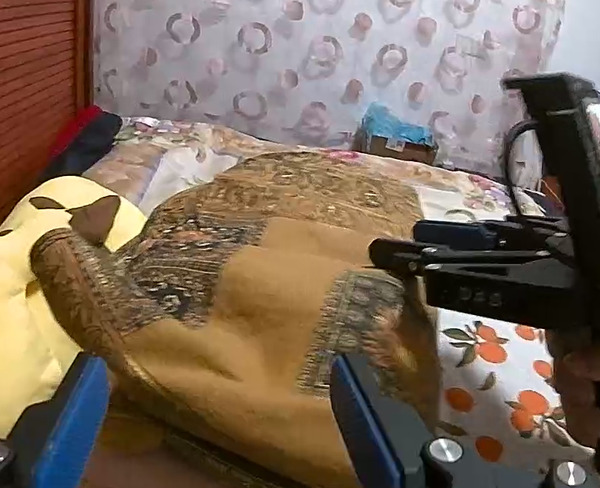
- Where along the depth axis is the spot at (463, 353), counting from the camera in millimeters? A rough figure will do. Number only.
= 311
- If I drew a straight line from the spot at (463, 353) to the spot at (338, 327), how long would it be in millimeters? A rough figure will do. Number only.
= 156
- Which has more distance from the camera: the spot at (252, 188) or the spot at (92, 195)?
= spot at (92, 195)
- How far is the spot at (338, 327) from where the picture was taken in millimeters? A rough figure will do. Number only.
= 202
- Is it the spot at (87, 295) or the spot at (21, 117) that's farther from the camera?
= spot at (21, 117)
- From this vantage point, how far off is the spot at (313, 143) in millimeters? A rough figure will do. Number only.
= 2124
